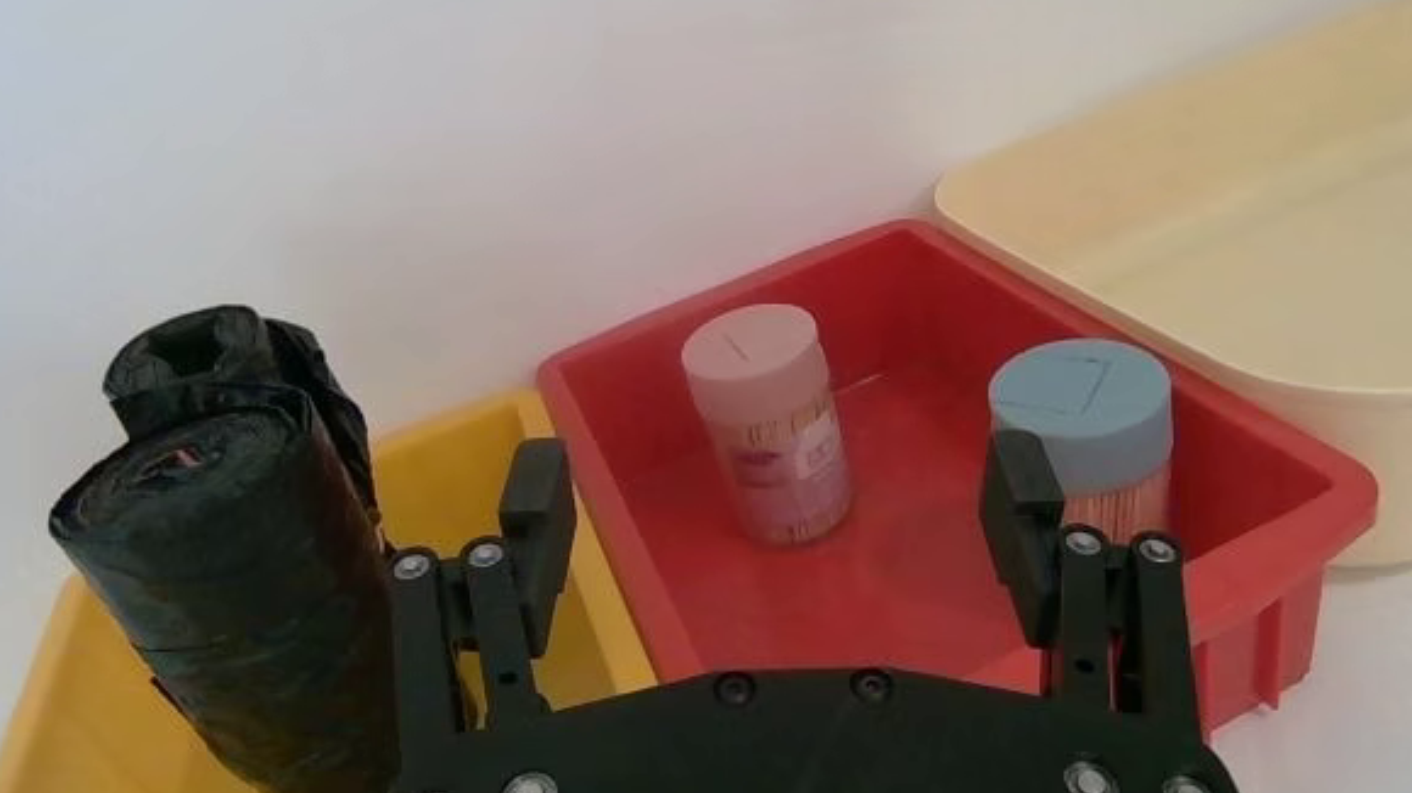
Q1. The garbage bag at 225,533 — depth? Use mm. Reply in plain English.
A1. The garbage bag at 225,533 sits 174 mm from the camera.

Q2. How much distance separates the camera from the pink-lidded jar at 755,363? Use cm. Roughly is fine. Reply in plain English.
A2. Looking through the camera, the pink-lidded jar at 755,363 is about 33 cm away.

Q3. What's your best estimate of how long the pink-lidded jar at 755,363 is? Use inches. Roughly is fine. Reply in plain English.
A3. Measured along its longest side, the pink-lidded jar at 755,363 is about 4 in.

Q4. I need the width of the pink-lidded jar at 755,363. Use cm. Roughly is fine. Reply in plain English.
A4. From the image, the width of the pink-lidded jar at 755,363 is estimated at 5 cm.

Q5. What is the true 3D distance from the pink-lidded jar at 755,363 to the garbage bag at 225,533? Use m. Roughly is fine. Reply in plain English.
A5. In the real scene, the pink-lidded jar at 755,363 and the garbage bag at 225,533 are separated by 0.19 m, point to point.

